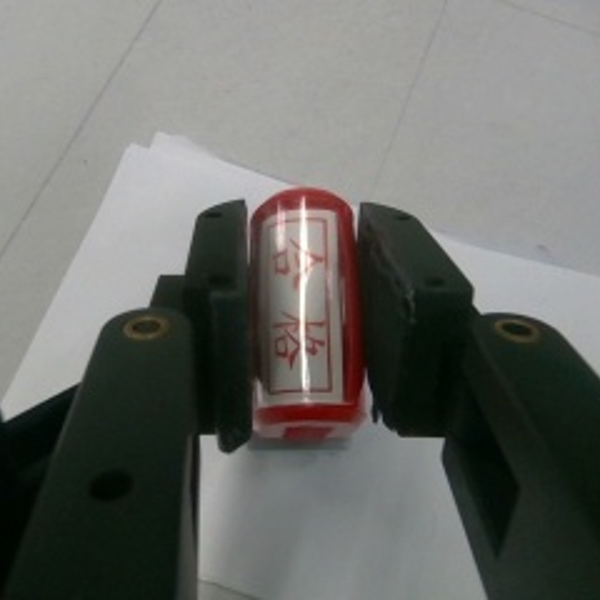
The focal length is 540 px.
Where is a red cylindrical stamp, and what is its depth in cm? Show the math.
Pixel: (303, 243)
Edge pixels: (301, 188), (310, 438)
Span in the image = sqrt((310 - 301)**2 + (438 - 188)**2) = 250 px
Physical span ~ 4.9 cm
Distance = focal length * physical span / span in the image = 540 * 4.9 / 250 = 10.6 cm
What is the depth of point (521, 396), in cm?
6.5
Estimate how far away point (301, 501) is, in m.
0.134
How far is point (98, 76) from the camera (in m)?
0.174
